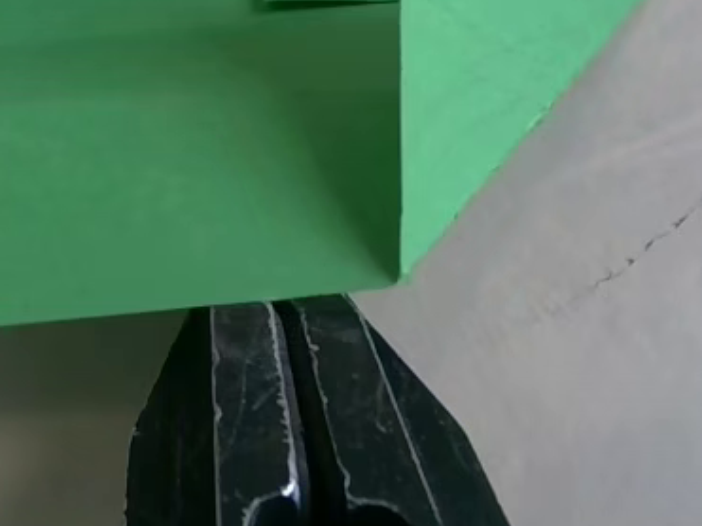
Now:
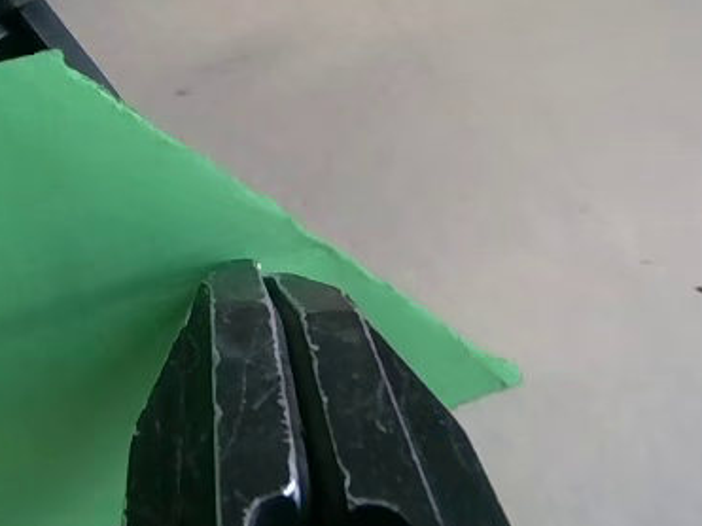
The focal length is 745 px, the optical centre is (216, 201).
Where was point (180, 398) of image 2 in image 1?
on the gripper
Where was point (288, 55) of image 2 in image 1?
out of view
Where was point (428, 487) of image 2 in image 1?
on the gripper
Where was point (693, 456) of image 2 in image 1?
out of view
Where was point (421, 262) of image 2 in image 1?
out of view
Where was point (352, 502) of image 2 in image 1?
on the gripper
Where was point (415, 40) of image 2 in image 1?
out of view
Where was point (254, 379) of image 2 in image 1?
on the gripper
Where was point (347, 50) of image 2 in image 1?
out of view
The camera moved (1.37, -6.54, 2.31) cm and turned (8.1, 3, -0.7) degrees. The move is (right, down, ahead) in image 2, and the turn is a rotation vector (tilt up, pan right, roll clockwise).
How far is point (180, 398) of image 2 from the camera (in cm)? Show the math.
Match in image 1: it moves with the camera, so can't triangulate
Depth by eye ≈ 7.1 cm
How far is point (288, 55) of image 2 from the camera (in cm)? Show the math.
Match in image 1: out of view, so can't triangulate
Depth by eye ≈ 17.2 cm
